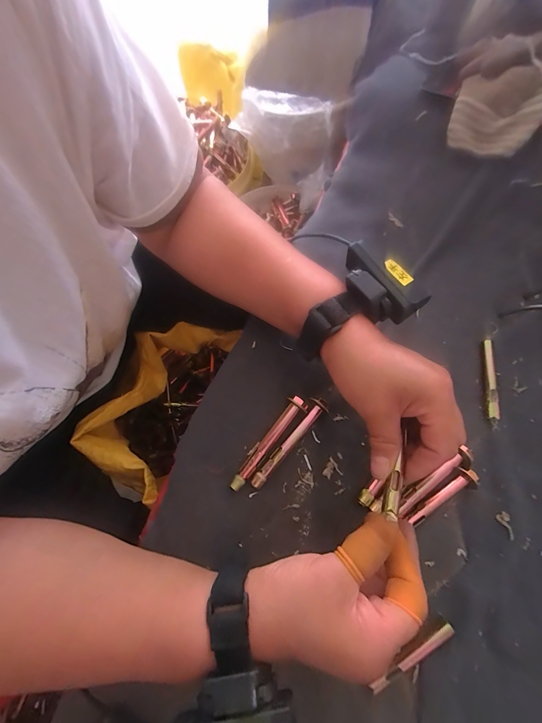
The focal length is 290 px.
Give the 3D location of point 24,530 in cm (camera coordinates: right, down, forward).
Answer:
(-19.9, 13.7, 23.7)

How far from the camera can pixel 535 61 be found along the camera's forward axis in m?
0.302

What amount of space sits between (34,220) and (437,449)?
302mm

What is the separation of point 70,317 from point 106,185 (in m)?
0.107

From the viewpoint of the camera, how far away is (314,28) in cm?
69.9

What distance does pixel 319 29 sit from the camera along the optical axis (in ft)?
2.283

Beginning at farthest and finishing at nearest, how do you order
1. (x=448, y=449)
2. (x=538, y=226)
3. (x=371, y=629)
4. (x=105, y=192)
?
(x=538, y=226)
(x=105, y=192)
(x=448, y=449)
(x=371, y=629)

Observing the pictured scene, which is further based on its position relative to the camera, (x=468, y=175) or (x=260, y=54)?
(x=260, y=54)

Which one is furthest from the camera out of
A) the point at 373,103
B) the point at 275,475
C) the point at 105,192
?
the point at 373,103

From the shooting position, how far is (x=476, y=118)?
0.333 metres

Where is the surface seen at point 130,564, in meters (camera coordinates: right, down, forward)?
(-0.105, 0.151, 0.219)

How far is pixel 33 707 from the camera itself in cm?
60.0

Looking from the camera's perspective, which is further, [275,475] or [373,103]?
[373,103]

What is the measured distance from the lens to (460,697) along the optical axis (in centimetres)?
24.2

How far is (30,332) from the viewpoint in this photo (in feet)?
0.720

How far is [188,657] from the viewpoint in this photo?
173 mm

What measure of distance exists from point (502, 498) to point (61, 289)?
42.4cm

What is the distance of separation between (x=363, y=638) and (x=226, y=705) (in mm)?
83

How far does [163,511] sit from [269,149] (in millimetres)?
659

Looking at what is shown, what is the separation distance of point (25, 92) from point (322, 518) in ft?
1.188

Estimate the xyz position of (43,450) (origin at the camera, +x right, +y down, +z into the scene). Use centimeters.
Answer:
(-31.8, 12.4, 41.0)

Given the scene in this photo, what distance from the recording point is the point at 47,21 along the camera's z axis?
149 millimetres

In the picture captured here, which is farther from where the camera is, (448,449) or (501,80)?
(501,80)
